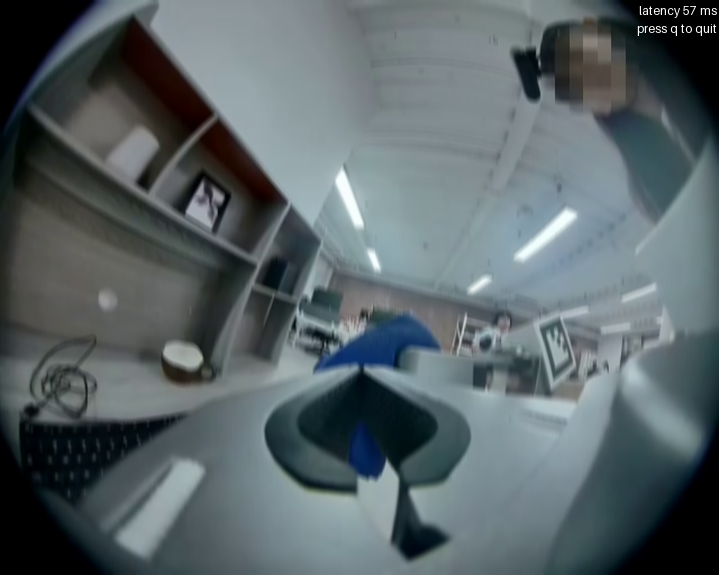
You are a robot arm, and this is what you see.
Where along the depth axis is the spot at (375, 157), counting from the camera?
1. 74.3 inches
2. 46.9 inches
1
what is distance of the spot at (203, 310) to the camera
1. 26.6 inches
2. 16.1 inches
2
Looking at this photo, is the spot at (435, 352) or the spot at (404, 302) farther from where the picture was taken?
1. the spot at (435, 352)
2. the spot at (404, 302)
2
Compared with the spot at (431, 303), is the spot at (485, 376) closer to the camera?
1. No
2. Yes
2
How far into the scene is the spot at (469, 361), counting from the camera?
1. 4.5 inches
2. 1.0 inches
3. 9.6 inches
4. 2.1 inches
1
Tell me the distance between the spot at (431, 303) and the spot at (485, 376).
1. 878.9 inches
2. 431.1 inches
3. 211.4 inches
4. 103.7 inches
3
